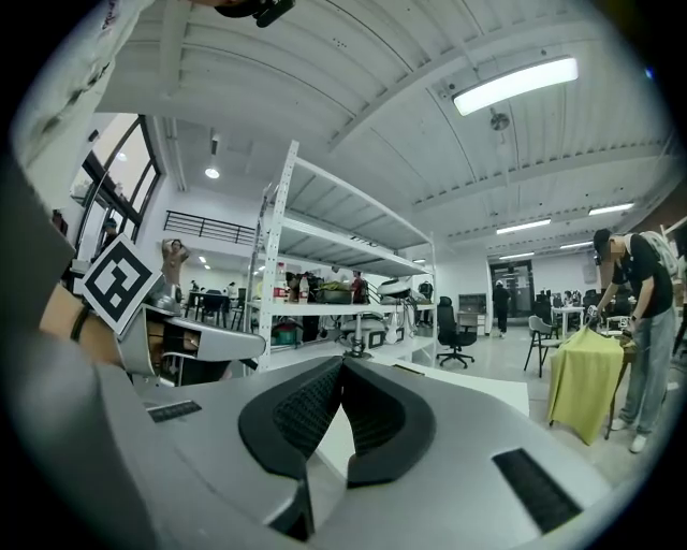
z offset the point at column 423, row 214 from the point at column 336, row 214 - 1.64 meters.
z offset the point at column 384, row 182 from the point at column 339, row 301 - 1.02 meters.
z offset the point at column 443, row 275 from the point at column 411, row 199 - 2.04 meters.
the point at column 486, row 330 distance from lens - 3.61 meters.
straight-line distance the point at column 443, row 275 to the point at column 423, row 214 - 2.58 meters.
